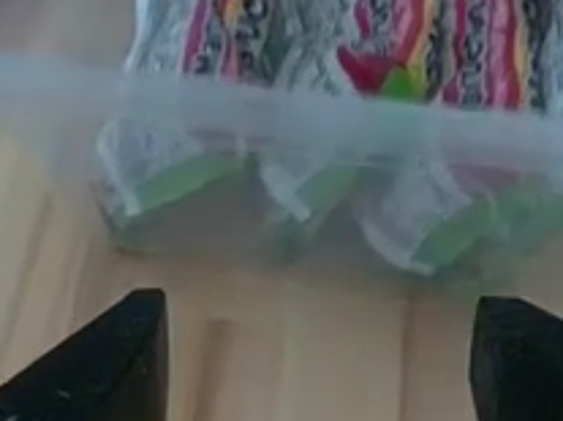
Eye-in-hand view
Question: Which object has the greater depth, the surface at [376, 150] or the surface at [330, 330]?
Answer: The surface at [330, 330]

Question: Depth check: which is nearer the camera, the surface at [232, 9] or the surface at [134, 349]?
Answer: The surface at [134, 349]

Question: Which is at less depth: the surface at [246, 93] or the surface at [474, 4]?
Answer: The surface at [246, 93]

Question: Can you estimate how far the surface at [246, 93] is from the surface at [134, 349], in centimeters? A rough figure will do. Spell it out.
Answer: Fifteen centimetres

